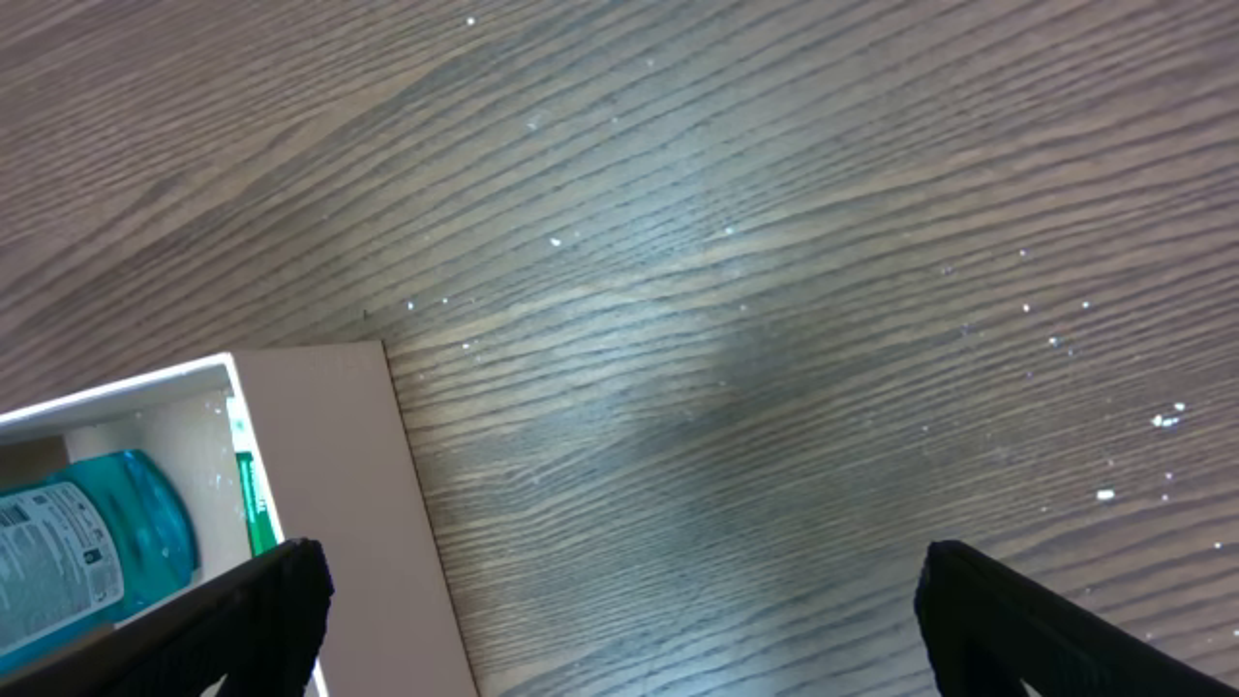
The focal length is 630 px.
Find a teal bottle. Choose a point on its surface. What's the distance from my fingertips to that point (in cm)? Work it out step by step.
Where the fingertips would meet: at (612, 576), depth ≈ 9.5 cm
Teal bottle: at (97, 531), depth ≈ 27.2 cm
Forward = object depth - fingertip depth = 27.2 - 9.5 = 17.7 cm
Right of the fingertips ≈ -22.5 cm
Down from the fingertips ≈ 4.6 cm
Straight-line distance = √(forward² + right² + down²) = √(17.7² + (-22.5)² + 4.6²) = 29.0 cm
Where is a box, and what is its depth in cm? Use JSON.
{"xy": [312, 395], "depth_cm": 23.6}
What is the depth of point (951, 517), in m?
0.273
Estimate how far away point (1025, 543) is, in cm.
27.0
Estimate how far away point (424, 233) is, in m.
0.297
